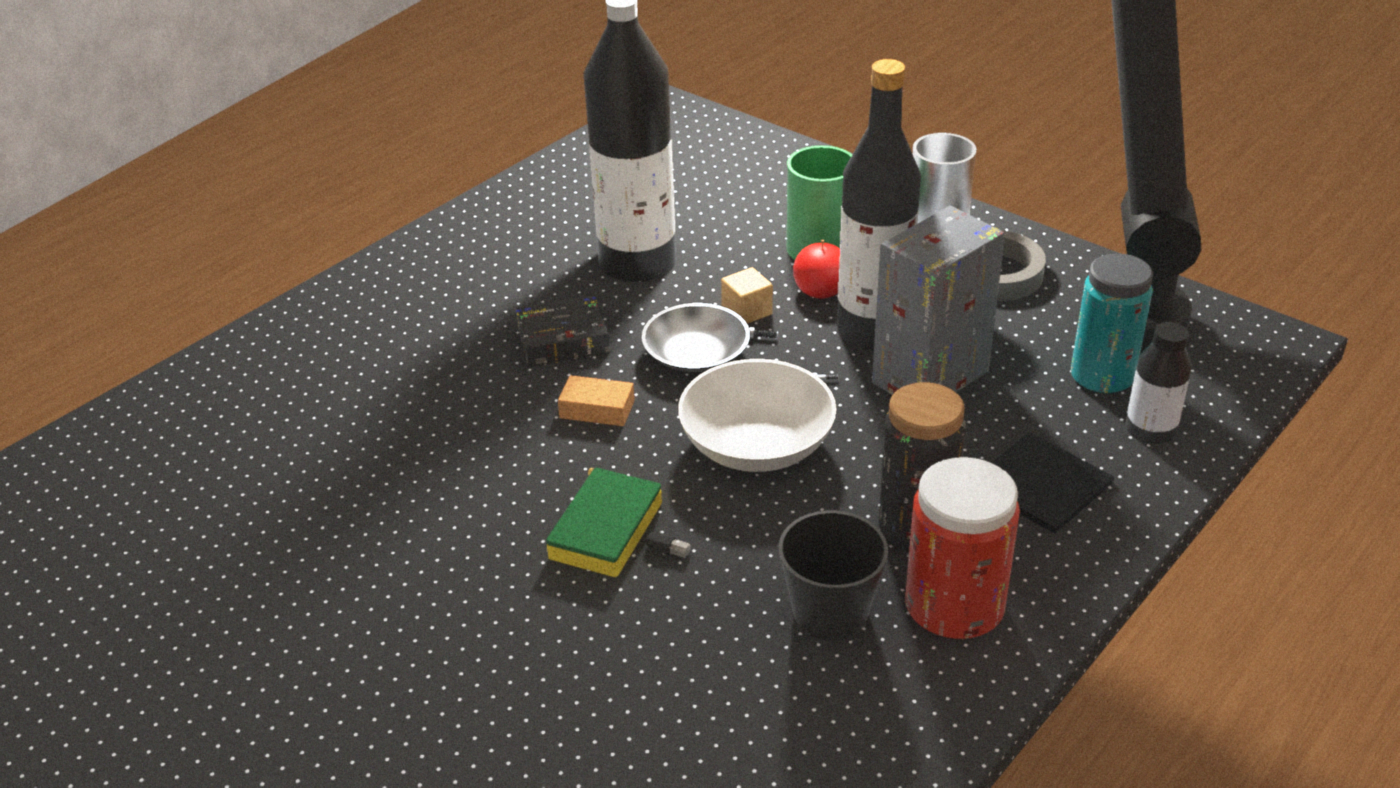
(1) Depth estimate for the mug @ (814, 197), please. (in m) Tell me briefly.
Solution: The depth is 1.60 meters.
(2) What's the range from the camera to the jar @ (1112, 323), in m? Tell me briefly.
Solution: Somewhere near 1.41 meters.
(3) Which is the more distant of pixel (215, 192) and the bottle @ (874, 204)? Tell me briefly.
Solution: Pixel (215, 192), it's more distant.
(4) What's the 3D distance the jar @ (1112, 323) to the mug @ (814, 197), in m? Tell me briefly.
Solution: Roughly 0.36 meters.
(5) Estimate depth: the box @ (562, 330). (in m) Tell me briefly.
Solution: Roughly 1.53 meters from the viewpoint.
